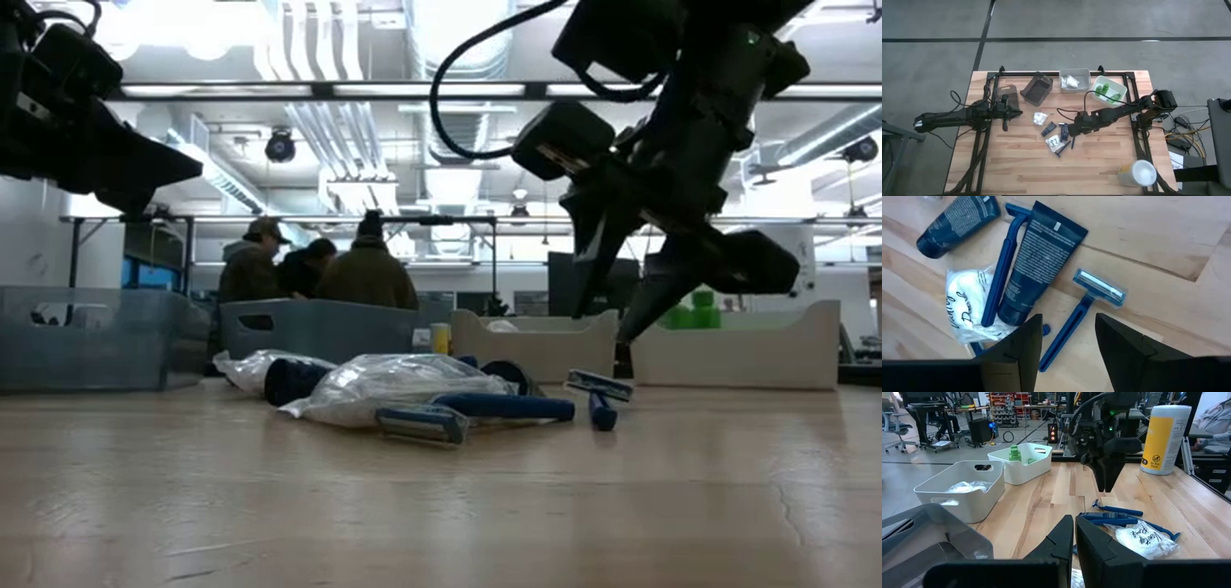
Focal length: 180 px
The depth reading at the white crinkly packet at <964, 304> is 0.180 meters.
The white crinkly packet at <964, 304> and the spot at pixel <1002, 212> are 0.099 meters apart.
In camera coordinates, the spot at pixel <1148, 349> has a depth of 0.063 meters.
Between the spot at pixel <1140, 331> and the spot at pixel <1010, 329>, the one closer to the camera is the spot at pixel <1140, 331>.
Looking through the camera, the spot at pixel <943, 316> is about 0.250 meters away.
